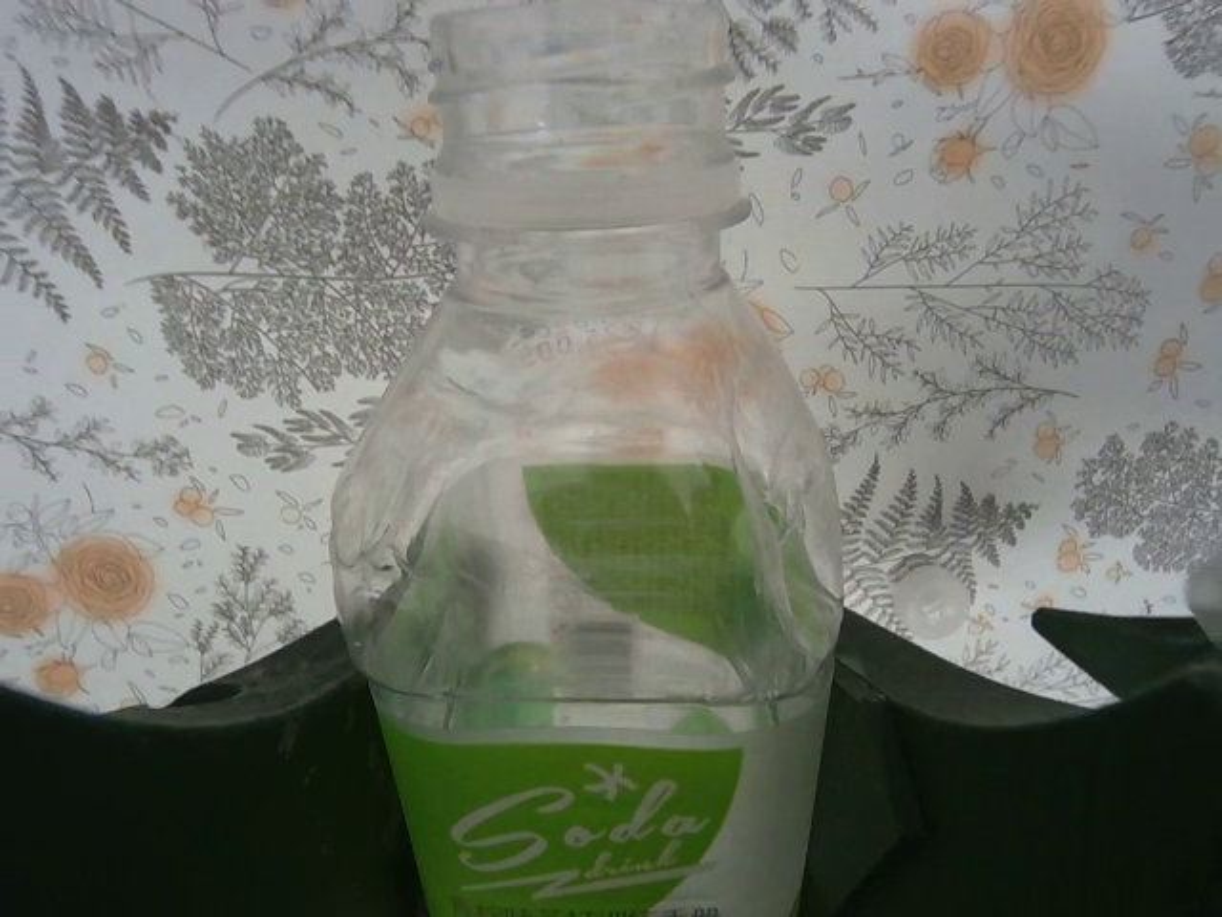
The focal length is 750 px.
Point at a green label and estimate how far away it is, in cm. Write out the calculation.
Position in the image: (524, 830)
Endpoints: (407, 817), (714, 842)
Size in the image = sqrt((714 - 407)^2 + (842 - 817)^2) = 308 px
True size: about 3.4 cm
Depth = focal length * true size / size in the image = 750 * 3.4 / 308 = 8.3 cm
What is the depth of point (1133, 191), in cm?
30.6
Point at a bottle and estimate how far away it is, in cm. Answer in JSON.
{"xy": [652, 763], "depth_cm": 7.6}
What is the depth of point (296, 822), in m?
0.064
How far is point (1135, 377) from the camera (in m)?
0.328
